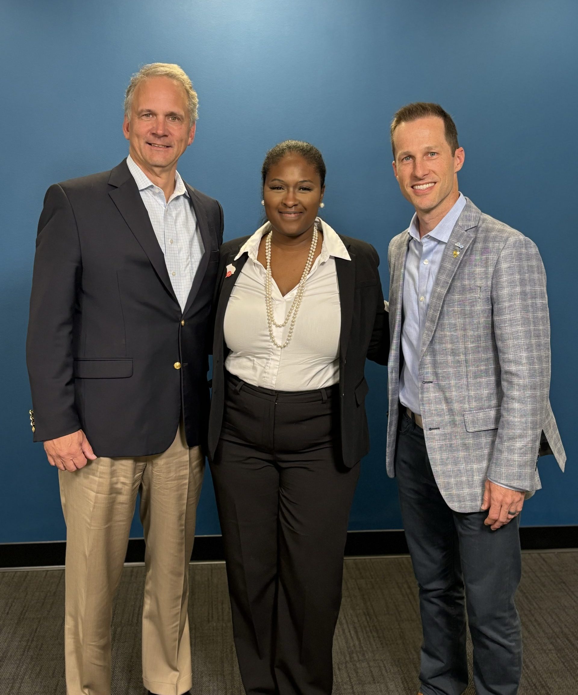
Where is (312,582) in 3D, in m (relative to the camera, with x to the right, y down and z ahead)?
(0.07, 0.73, 2.10)

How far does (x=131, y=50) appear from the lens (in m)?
2.86

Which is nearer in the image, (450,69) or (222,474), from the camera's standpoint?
(222,474)

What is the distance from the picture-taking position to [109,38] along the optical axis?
9.33 feet

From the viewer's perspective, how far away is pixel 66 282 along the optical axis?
1915 mm

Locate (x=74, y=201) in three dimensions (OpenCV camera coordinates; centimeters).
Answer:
(-63, -43, 196)

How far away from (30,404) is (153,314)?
56.5 inches

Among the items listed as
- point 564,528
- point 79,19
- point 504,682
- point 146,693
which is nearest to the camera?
point 504,682

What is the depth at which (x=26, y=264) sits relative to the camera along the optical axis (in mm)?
3012

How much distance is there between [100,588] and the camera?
2.09m

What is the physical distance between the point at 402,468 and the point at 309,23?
6.44ft

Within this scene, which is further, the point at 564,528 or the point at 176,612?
the point at 564,528

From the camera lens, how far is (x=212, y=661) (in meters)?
2.53

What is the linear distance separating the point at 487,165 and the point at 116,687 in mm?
2642

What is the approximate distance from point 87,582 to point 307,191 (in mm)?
1366

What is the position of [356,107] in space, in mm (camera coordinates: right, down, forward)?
(302, -1069, 2992)

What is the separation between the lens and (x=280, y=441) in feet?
6.56

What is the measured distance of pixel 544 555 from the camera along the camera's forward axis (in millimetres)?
3350

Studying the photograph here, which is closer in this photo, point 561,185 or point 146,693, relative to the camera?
point 146,693

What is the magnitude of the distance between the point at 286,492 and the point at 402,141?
111cm

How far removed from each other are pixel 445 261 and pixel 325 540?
93 centimetres

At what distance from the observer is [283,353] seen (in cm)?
199

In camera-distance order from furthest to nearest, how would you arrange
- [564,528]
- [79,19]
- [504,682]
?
[564,528] > [79,19] > [504,682]
